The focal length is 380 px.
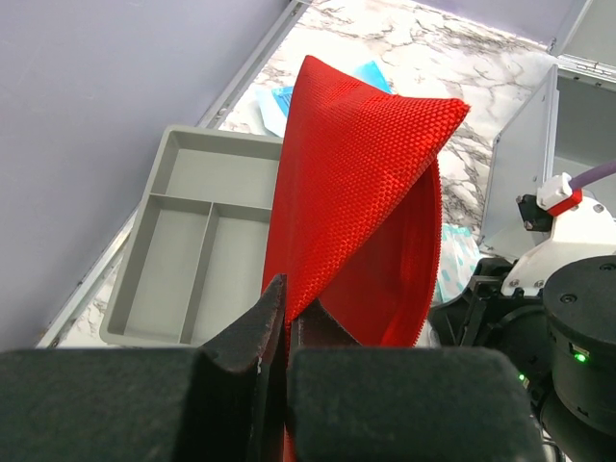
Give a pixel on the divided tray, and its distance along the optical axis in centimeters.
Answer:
[184,242], 40.1 centimeters

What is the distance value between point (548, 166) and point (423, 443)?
36.1 cm

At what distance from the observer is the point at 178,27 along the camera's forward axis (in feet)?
1.276

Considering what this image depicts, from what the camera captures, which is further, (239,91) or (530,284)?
(239,91)

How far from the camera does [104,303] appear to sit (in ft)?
1.240

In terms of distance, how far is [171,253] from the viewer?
1.299 feet

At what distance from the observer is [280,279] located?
0.446 ft

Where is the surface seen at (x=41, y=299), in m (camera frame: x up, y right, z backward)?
(-0.064, -0.268, -0.372)

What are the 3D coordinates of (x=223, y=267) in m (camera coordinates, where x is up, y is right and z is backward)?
(-0.033, -0.091, -0.393)

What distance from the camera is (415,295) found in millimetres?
151

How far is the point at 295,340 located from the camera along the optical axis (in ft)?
0.276

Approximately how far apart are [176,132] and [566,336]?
40.0 centimetres

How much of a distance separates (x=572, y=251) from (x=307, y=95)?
0.194 metres

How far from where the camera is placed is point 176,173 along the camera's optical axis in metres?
0.432

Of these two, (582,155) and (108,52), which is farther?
(582,155)

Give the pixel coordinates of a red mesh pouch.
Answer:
(356, 192)

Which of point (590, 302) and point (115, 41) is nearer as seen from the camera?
point (590, 302)

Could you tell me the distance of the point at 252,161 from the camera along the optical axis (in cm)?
44.0

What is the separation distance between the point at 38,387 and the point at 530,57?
65.1 cm
